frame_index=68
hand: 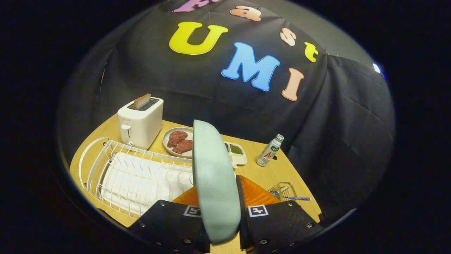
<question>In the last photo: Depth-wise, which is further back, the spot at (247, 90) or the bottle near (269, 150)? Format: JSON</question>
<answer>{"value": "spot at (247, 90)"}</answer>
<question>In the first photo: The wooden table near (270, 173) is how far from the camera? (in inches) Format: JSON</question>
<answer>{"value_in": 20.0}</answer>
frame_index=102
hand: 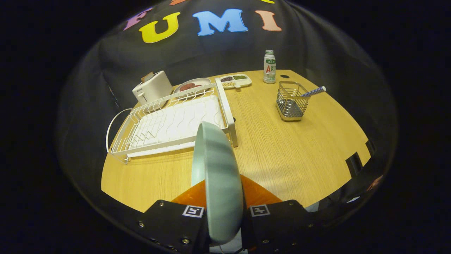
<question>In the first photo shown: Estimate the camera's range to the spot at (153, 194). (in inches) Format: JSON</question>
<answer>{"value_in": 9.1}</answer>
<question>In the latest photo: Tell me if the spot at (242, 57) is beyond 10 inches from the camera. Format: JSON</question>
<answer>{"value": true}</answer>
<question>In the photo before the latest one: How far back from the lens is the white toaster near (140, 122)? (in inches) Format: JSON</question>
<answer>{"value_in": 10.8}</answer>
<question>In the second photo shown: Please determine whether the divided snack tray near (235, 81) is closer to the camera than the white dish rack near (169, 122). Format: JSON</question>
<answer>{"value": false}</answer>
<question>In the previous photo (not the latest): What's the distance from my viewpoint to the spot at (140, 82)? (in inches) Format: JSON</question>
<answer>{"value_in": 19.4}</answer>
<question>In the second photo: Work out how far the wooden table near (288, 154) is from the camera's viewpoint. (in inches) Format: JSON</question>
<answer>{"value_in": 9.1}</answer>
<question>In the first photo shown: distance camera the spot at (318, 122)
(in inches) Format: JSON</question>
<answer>{"value_in": 31.3}</answer>
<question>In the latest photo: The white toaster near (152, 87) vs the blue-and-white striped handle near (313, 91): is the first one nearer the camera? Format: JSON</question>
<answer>{"value": false}</answer>
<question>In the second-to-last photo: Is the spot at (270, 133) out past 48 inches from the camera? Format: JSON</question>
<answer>{"value": false}</answer>
